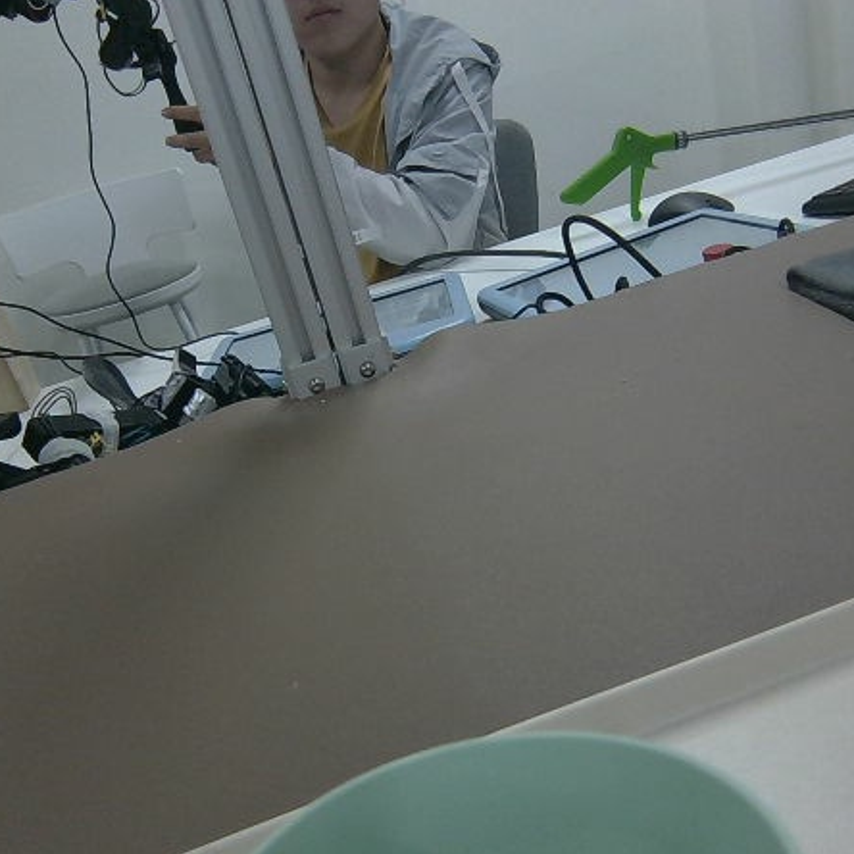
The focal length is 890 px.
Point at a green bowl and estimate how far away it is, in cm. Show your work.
Position in the image: (526, 824)
Endpoints: (287, 826), (778, 826)
Apparent size = 778 - 287 = 491 px
Physical size ≈ 8.9 cm
Distance from the camera = focal length · physical size / apparent size = 890 · 8.9 / 491 = 16.1 cm
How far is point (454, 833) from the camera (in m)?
0.177
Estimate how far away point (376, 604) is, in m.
0.337
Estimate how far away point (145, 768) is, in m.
0.287
